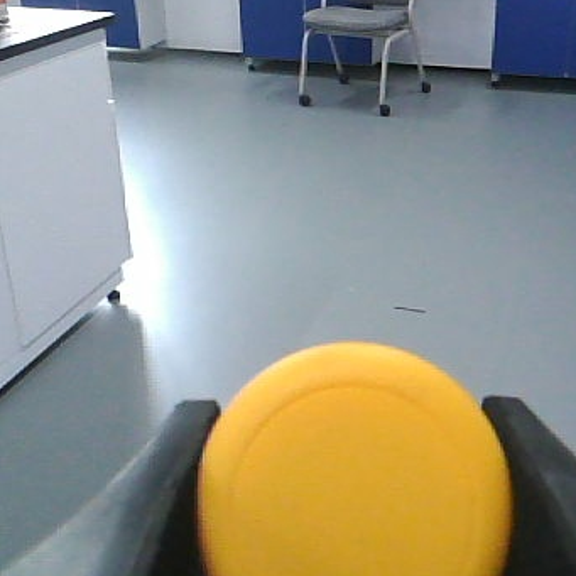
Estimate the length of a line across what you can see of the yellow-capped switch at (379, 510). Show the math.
Actual size ≈ 3.7 cm
Edges: (198, 510), (512, 510)
Apparent size = 512 - 198 = 314 px
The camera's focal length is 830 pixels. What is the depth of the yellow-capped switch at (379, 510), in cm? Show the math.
Distance = focal length * actual size / apparent size = 830 * 3.7 / 314 = 9.8 cm
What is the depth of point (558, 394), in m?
1.972
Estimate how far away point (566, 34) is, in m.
4.413
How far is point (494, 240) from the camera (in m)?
2.782
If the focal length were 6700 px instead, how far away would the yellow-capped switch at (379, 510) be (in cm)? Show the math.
Distance = focal length * actual size / apparent size = 6700 * 3.7 / 314 = 78.9 cm
